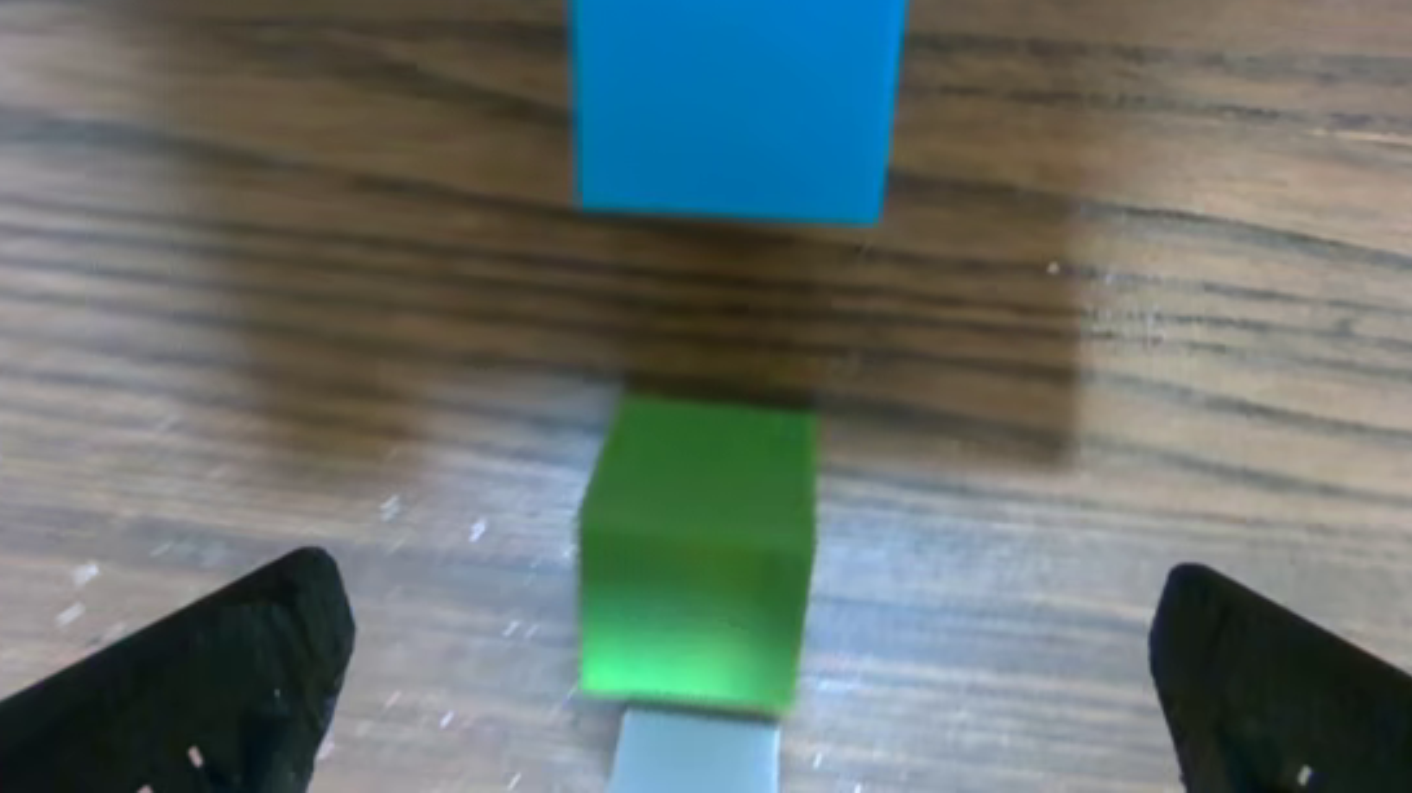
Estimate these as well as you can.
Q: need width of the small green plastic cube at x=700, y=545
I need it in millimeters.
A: Roughly 25 millimeters.
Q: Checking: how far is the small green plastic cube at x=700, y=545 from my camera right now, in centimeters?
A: Roughly 9.1 centimeters.
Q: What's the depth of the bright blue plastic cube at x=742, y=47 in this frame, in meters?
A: Roughly 0.069 meters.
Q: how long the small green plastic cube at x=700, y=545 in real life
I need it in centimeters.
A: Roughly 3.8 centimeters.
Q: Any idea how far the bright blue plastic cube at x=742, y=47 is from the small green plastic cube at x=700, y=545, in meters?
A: Roughly 0.051 meters.
